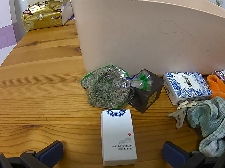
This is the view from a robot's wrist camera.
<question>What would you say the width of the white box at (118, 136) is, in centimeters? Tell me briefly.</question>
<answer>The span of the white box at (118, 136) from edge to edge is 3.2 centimeters.</answer>
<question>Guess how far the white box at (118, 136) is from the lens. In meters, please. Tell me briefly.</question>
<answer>The white box at (118, 136) has a depth from the camera of 0.143 meters.</answer>
